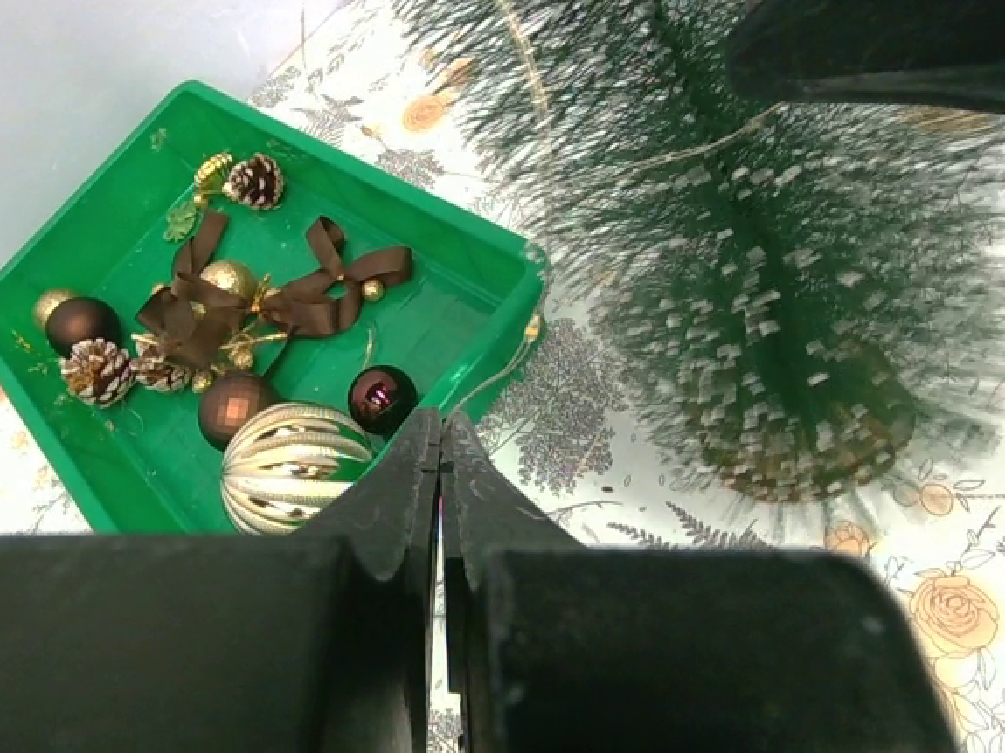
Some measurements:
[INFO] the frosted pine cone at pixel (x=98, y=376) - width: 43 mm.
[INFO] the gold bauble at pixel (x=48, y=303) camera range: 494 mm.
[INFO] farther of the dark brown bauble at pixel (x=238, y=395) and the frosted pine cone at pixel (x=98, y=376): The frosted pine cone.
